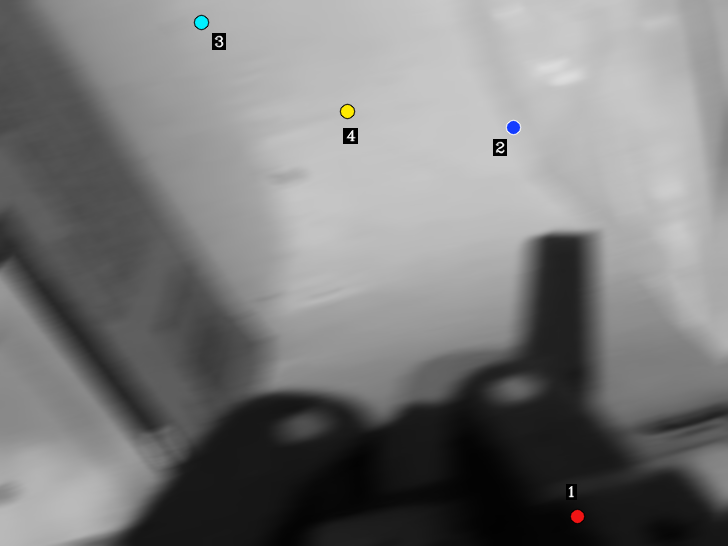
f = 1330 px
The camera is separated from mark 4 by 323 millimeters.
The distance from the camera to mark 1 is 97 millimeters.
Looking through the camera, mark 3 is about 311 millimeters away.
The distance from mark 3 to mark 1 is 234 millimeters.
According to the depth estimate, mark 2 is 321 millimeters from the camera.
